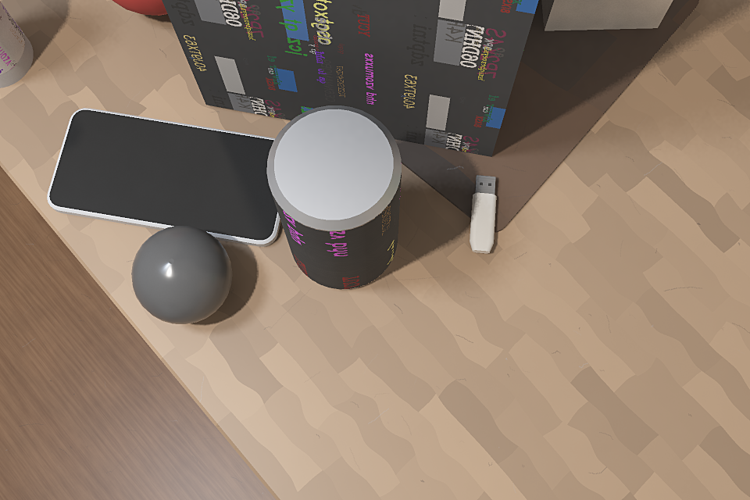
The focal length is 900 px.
Question: In three-dimensional space, how far apart are the ball at (181,275) and the phone at (166,176) (inches)?
Answer: 3.6 inches

Question: Can you tell how far the phone at (166,176) is from the camera (inches)?
Answer: 21.9 inches

Question: Say the depth of pixel (252,226). (Unit: inches)
Answer: 21.5 inches

Question: Let me check the distance from the plug at (483,215) to the can at (337,194). (Unit: inches)
Answer: 5.6 inches

Question: how about the plug at (483,215), is it farther than 52 inches from the camera
Answer: no

Question: is the ball at (181,275) further away than 8.1 inches from cam
Answer: yes

Question: Of the can at (337,194) and pixel (487,414), which sits deeper in the scene?
Answer: pixel (487,414)

Question: What depth would a depth sensor at the camera report for pixel (94,132) (inches)?
Answer: 22.2 inches

